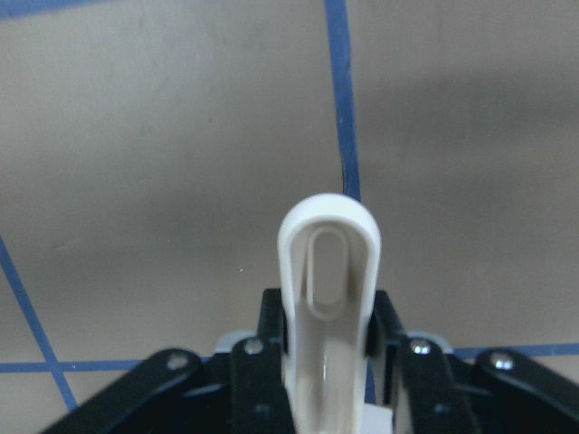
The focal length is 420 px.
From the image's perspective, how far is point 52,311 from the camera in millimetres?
293

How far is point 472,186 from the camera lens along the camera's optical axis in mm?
227

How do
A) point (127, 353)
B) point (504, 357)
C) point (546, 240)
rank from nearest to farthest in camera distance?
1. point (504, 357)
2. point (546, 240)
3. point (127, 353)

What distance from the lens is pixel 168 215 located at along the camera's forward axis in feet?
0.832

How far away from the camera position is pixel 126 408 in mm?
86

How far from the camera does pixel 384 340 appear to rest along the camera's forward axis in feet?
0.389

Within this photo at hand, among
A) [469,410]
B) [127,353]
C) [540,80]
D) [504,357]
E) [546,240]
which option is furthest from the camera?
[127,353]

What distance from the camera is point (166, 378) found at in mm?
95

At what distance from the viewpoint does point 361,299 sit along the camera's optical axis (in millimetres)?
136

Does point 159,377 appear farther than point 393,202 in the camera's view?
No

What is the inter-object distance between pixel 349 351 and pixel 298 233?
0.169 ft

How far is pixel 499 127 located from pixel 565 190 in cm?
5.1

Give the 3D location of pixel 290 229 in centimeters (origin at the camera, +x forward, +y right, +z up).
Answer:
(12.7, -0.1, -0.4)

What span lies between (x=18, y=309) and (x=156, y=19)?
0.739 ft

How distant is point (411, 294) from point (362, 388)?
113 mm

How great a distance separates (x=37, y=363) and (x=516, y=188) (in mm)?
350

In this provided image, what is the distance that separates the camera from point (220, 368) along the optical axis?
10.7 centimetres

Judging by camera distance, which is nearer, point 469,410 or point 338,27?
point 469,410

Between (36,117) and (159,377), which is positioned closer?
(159,377)

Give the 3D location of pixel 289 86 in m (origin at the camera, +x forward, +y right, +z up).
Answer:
(0.218, -0.002, 0.067)

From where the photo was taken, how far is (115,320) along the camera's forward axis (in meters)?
0.289

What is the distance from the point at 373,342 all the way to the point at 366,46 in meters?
0.144

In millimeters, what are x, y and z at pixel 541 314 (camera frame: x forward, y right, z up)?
(251, 149, -59)
